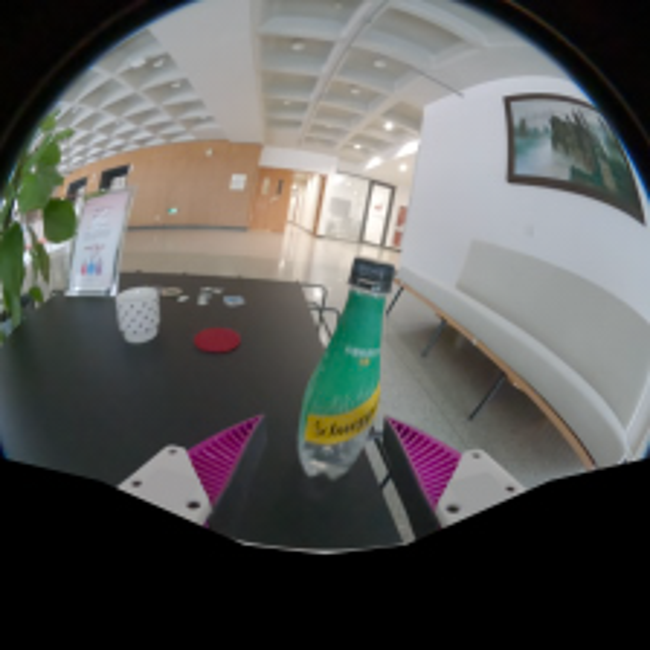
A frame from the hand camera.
Q: Between the claim that the white cup near (137, 314) is further left than the green plastic bottle near (349, 372) and the claim that the green plastic bottle near (349, 372) is further left than the white cup near (137, 314), which is correct, the second claim or the first claim?
A: the first claim
Q: Reading this photo left to right like a line of text, which comes first, the green plastic bottle near (349, 372) or the white cup near (137, 314)?
A: the white cup
